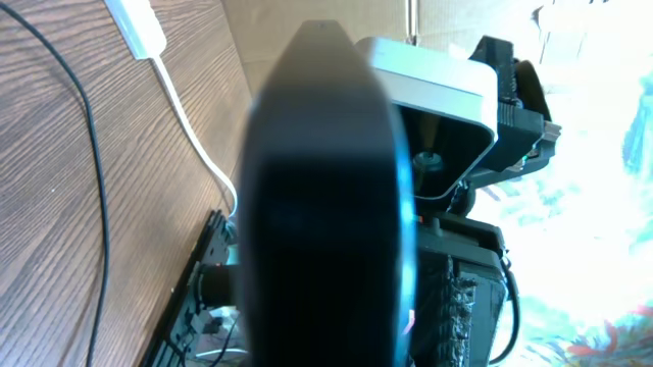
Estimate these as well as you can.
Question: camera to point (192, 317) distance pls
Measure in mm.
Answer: approx. 473 millimeters

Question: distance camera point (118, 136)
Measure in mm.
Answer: approx. 410 millimeters

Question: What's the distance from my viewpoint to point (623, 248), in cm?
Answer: approx. 123 centimeters

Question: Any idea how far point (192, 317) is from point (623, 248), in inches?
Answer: approx. 59 inches

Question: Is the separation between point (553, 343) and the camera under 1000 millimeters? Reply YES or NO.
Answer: NO

